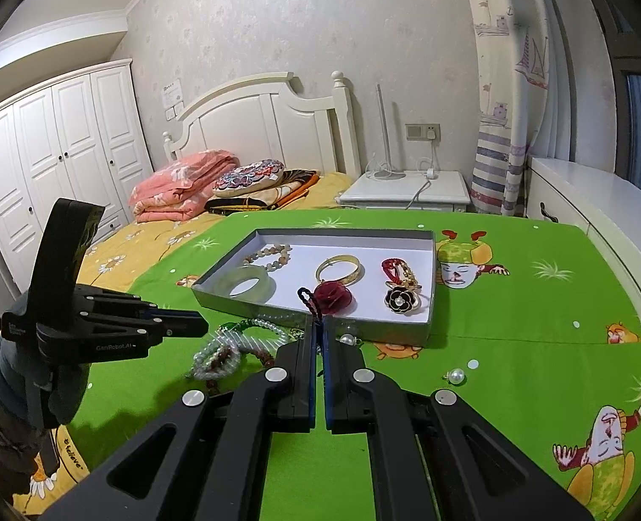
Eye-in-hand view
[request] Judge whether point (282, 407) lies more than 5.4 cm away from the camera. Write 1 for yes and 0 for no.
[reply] 1
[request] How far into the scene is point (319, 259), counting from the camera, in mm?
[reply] 377 mm.
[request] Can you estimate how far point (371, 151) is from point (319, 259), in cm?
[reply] 110.3 cm.
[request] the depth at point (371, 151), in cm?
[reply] 127.8 cm.
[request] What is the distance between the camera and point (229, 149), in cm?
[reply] 157.1 cm.
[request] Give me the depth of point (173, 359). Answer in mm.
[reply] 256 mm.
